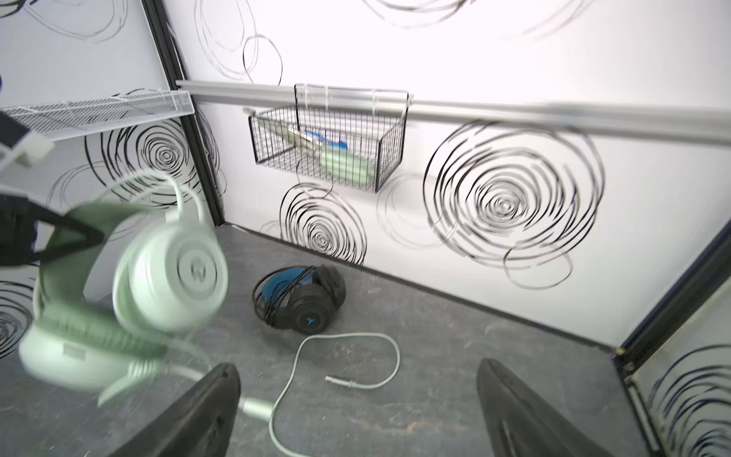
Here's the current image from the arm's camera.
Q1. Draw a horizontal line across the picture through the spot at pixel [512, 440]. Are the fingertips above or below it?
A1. above

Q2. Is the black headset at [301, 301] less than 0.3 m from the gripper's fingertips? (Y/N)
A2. N

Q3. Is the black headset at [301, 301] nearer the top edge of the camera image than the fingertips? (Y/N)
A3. Y

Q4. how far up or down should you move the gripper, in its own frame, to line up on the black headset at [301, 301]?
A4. down by 0.265 m

